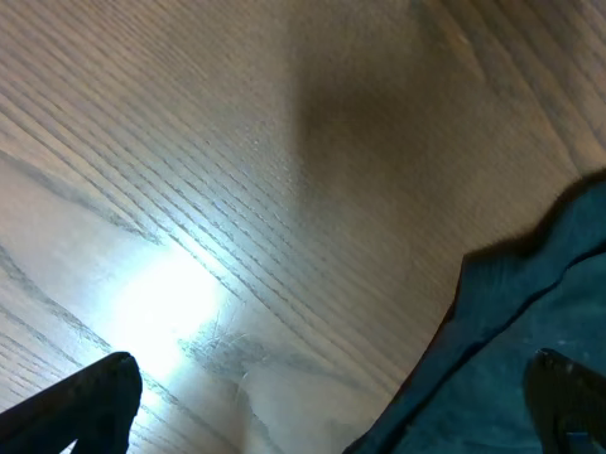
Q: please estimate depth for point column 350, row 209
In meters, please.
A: ~0.230 meters.
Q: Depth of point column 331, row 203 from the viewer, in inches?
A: ~9.0 inches.
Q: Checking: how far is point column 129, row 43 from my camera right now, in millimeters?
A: ~212 millimeters.
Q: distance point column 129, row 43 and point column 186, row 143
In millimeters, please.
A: ~55 millimeters.
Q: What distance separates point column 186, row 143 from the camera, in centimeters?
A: ~22.2 centimeters.
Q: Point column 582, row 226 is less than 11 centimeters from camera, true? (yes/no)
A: No.
